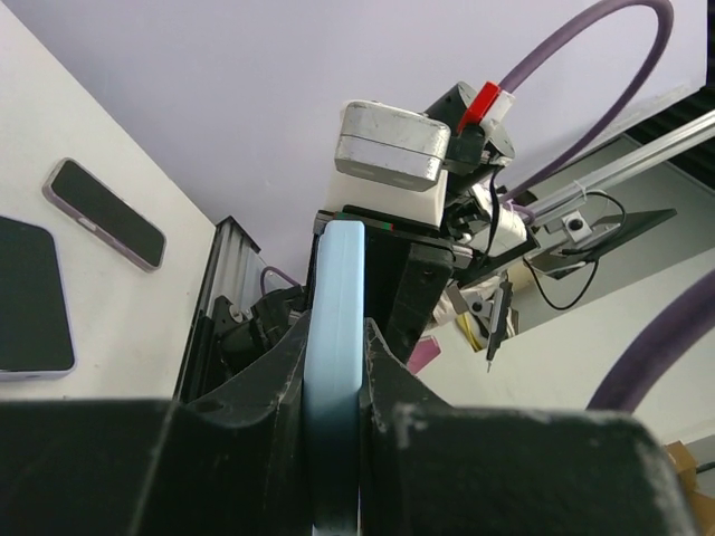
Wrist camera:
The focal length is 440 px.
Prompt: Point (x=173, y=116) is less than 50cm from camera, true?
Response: nope

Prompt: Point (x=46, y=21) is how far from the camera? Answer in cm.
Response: 58.3

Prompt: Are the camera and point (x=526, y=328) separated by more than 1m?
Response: yep

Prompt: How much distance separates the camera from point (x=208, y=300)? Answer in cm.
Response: 62.4

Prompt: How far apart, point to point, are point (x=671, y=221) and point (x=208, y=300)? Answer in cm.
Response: 308.3

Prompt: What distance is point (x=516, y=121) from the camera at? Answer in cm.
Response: 82.5

